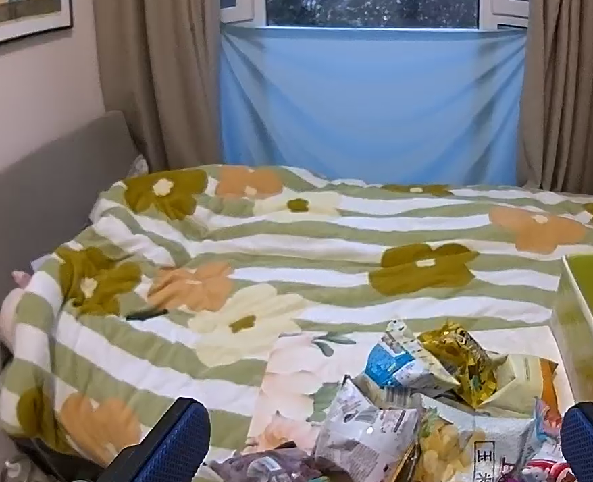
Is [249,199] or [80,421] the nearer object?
[80,421]

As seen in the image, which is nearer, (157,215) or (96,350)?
(96,350)

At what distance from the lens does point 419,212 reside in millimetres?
1242

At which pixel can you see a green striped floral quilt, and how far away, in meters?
(319, 263), 1.107 meters

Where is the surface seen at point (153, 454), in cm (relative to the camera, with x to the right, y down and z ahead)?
(-3.6, 4.8, 8.5)

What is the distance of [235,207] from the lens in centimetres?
136.4

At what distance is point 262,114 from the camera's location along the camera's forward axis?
1743 mm

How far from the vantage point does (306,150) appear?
5.831 feet

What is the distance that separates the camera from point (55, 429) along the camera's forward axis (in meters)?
0.77

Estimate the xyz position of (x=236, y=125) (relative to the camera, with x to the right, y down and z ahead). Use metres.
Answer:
(-0.279, -0.505, 1.787)

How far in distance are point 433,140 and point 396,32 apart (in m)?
0.48

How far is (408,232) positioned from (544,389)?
79.2 centimetres

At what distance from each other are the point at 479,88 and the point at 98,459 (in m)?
1.77

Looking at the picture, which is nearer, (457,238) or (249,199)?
(457,238)

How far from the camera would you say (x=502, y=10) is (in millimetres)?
1322

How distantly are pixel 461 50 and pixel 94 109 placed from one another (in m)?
1.51

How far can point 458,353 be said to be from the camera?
0.44m

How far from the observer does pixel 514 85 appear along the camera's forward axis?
1452 millimetres
